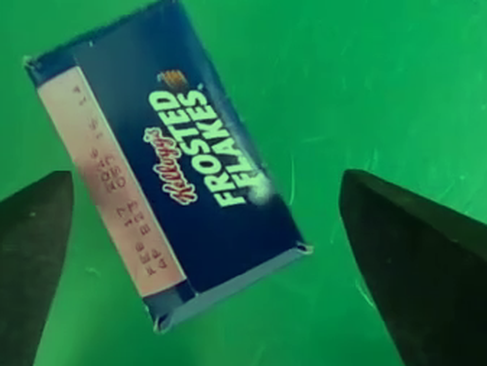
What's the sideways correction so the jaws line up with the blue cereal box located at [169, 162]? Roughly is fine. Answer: 1 cm left
